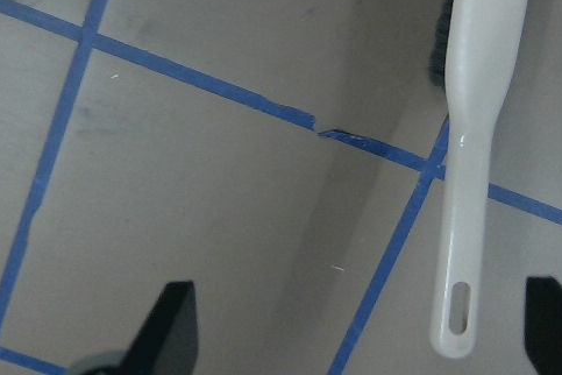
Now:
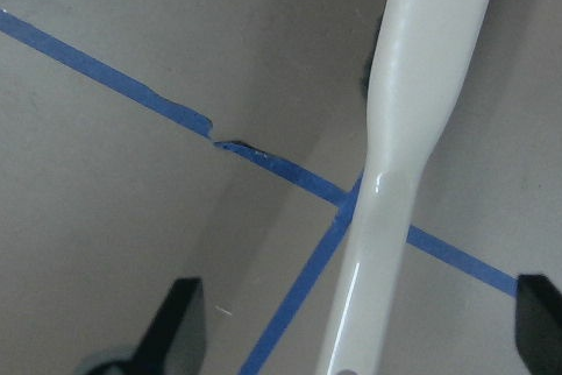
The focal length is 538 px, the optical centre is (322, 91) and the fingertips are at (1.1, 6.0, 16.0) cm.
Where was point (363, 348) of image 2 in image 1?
[469, 264]
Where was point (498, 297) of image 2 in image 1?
[553, 228]
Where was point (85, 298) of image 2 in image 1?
[226, 273]
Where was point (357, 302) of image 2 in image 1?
[459, 230]
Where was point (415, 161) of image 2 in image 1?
[488, 121]
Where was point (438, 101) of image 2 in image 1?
[498, 76]
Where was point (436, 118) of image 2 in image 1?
[499, 88]
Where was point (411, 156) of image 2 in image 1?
[485, 118]
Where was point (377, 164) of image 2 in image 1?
[460, 128]
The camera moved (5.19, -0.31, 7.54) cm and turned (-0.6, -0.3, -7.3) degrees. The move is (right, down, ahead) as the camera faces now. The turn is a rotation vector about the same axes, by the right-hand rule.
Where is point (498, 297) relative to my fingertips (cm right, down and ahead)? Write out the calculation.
In image 1: (553, 228)
Lens distortion: small
Corrected for the turn = (553, 228) rotated by (0.6, 0.3, 7.3) degrees = (537, 251)
Shift in y = 251 - 297 = -46 px
Pixels from centre = 251 - 91 = 160 px
Depth = (focal length * move down - pixels from centre * move ahead) / shift = (538 * (-0.31) - 160 * 7.54) / (-46) = (-166.78 - 1206.4) / (-46) = -1373.18 / (-46) = 29.9 cm
Right of the camera = (x - centre x) * depth / focal length = (498 - 322) * 29.9 / 538 = 9.8 cm
Down from the camera = (y - centre y) * depth / focal length = (297 - 91) * 29.9 / 538 = 11.4 cm
From the fingertips = (right, down, depth) - fingertips = (9.8, 11.4, 29.9) - (1.1, 6.0, 16.0) = (8.7, 5.4, 13.9) cm
Between the fingers? no
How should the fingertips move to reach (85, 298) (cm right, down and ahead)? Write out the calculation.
In image 1: (226, 273)
Lens distortion: small
Corrected for the turn = (226, 273) rotated by (0.6, 0.3, 7.3) degrees = (207, 253)
Shift in x = 207 - 85 = 122 px
Pixels from centre = 207 - 322 = -115 px
Depth = (focal length * move right - pixels from centre * move ahead) / shift = (538 * 5.19 - (-115) * 7.54) / 122 = (2792.22 - (-867.1)) / 122 = 3659.32 / 122 = 30.0 cm
Right of the camera = (x - centre x) * depth / focal length = (85 - 322) * 30.0 / 538 = -13.2 cm
Down from the camera = (y - centre y) * depth / focal length = (298 - 91) * 30.0 / 538 = 11.5 cm
From the fingertips = (right, down, depth) - fingertips = (-13.2, 11.5, 30.0) - (1.1, 6.0, 16.0) = (-14.3, 5.5, 14.0) cm
Between the fingers? no
